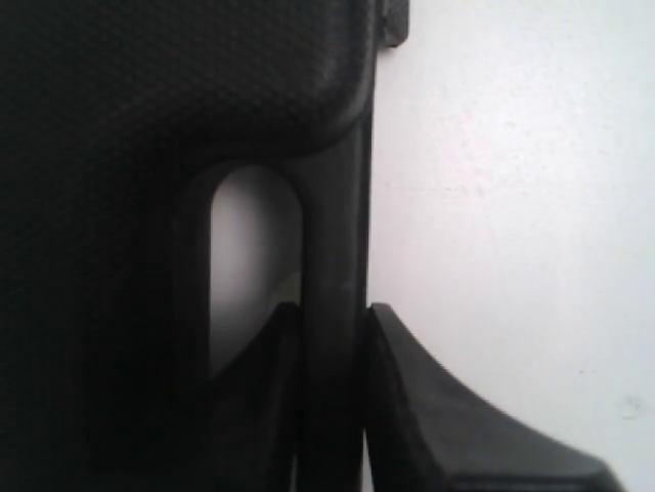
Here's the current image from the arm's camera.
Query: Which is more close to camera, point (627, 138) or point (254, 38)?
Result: point (254, 38)
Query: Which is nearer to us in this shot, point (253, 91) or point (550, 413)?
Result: point (253, 91)
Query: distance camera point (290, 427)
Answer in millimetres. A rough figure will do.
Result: 65 millimetres
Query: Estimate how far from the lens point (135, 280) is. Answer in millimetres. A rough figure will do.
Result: 91 millimetres
